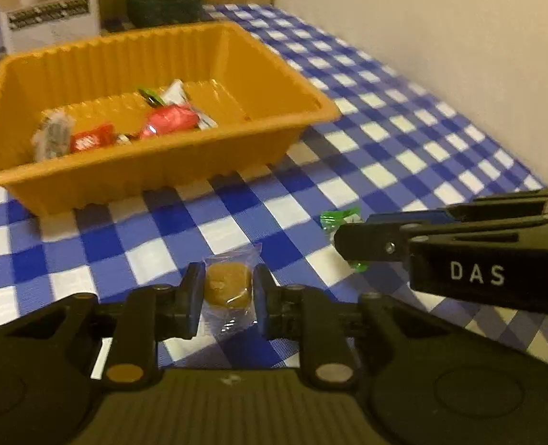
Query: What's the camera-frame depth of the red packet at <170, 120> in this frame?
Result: roughly 23.9cm
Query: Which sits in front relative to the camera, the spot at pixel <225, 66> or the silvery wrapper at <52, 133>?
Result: the silvery wrapper at <52, 133>
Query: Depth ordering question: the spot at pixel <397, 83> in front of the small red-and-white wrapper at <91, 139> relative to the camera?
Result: no
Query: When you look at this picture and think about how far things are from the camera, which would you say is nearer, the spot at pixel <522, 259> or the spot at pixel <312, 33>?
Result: the spot at pixel <522, 259>
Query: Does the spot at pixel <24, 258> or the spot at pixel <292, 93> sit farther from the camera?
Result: the spot at pixel <292, 93>
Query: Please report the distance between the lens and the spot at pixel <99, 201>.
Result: roughly 24.4cm
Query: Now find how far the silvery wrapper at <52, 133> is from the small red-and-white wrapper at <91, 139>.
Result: roughly 3.4cm
